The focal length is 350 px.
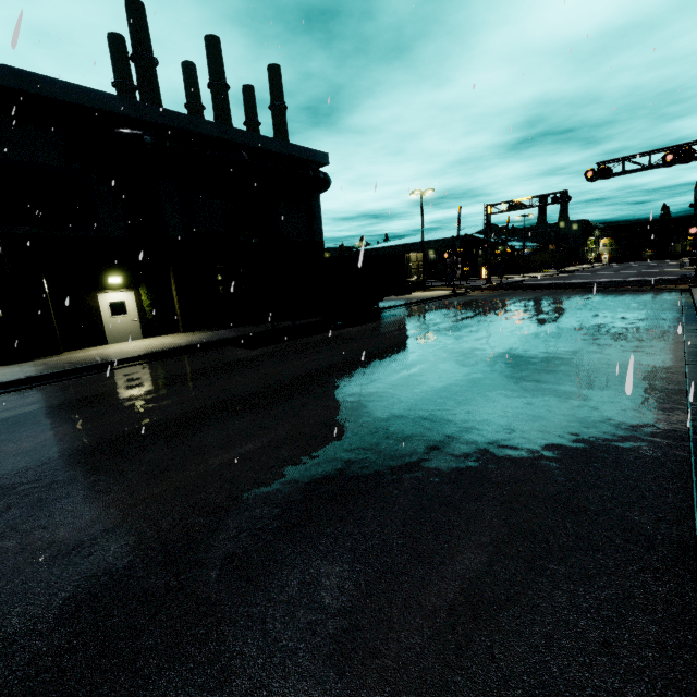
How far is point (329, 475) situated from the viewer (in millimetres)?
4777

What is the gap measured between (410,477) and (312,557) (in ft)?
5.56

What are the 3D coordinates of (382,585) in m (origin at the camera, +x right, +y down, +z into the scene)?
(0.30, 2.07, 3.04)

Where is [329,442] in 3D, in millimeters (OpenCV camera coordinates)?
(-313, 1545, 5715)

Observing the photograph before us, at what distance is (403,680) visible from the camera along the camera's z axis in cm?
232

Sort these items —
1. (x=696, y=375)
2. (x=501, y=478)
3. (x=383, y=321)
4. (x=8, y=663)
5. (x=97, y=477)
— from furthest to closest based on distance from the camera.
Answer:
(x=383, y=321), (x=696, y=375), (x=97, y=477), (x=501, y=478), (x=8, y=663)

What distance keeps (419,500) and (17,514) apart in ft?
16.6

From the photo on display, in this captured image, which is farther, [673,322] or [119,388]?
[673,322]

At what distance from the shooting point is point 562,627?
2576 millimetres

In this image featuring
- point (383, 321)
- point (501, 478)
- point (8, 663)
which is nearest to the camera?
point (8, 663)

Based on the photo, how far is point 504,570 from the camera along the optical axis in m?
3.10

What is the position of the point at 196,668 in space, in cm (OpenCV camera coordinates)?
(-109, 229, 249)

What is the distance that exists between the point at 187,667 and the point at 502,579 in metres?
2.55

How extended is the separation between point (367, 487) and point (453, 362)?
632 cm

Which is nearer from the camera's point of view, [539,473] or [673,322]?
[539,473]

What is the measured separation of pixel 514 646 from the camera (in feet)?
8.13

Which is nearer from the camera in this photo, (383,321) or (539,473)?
(539,473)

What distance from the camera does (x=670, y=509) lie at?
3674 millimetres

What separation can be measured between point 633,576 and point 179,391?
9286 mm

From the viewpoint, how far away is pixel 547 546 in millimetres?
3320

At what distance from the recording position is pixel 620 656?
237 cm

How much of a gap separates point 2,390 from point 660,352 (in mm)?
18735

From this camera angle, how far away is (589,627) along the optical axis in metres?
2.56
